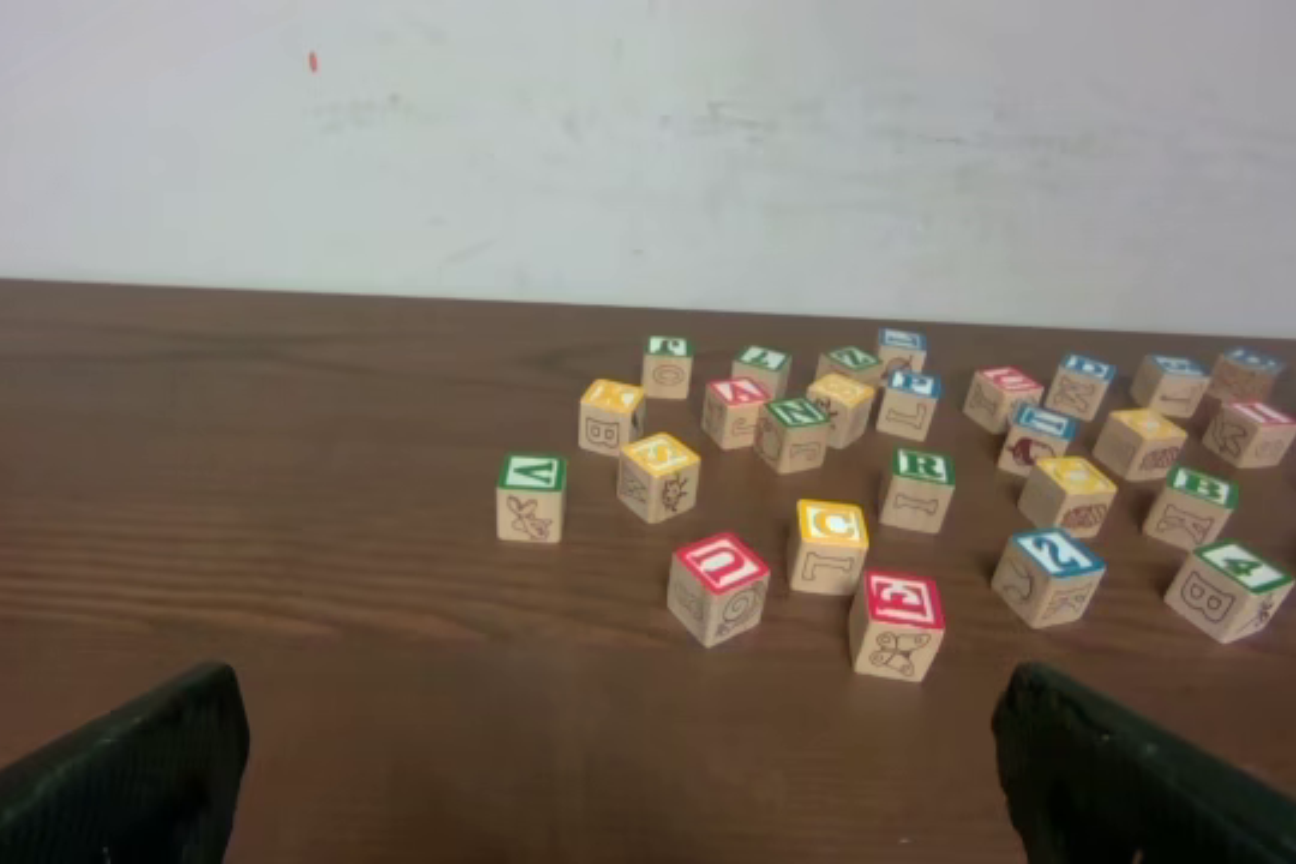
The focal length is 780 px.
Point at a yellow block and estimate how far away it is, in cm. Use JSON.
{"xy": [831, 524], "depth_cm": 34.9}
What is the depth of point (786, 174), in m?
0.57
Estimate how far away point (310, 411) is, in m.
0.46
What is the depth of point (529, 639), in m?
0.32
